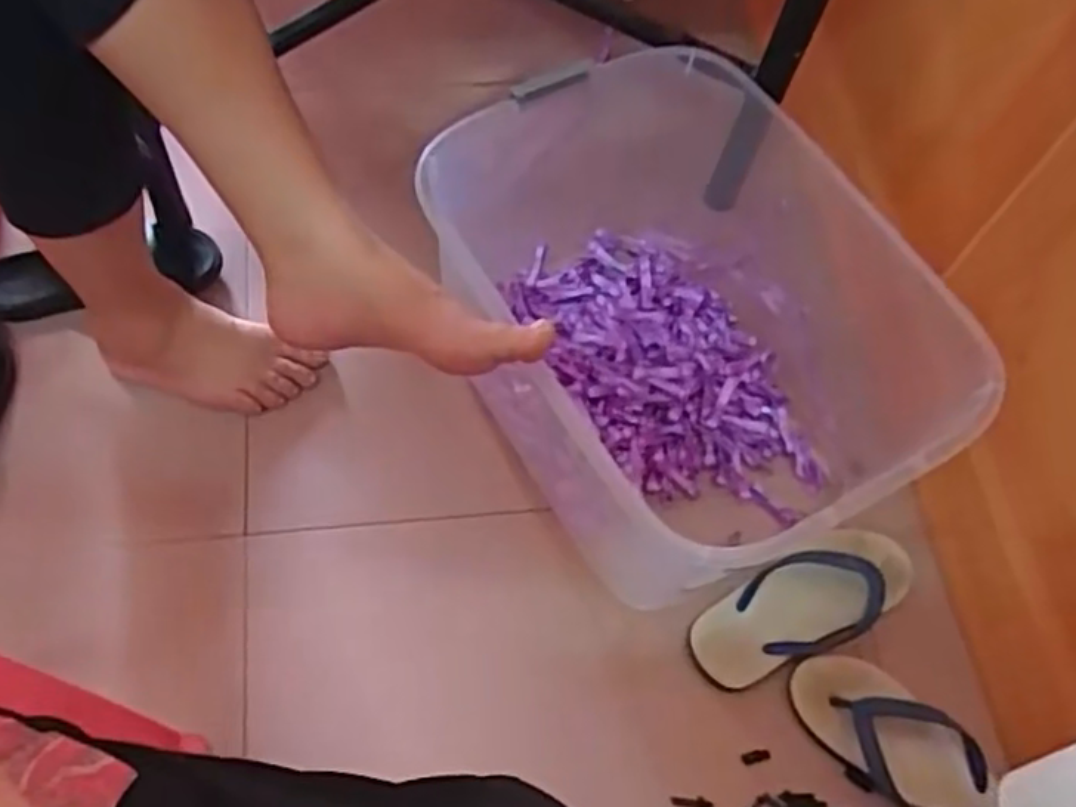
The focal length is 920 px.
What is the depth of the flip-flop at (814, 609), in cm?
87.7
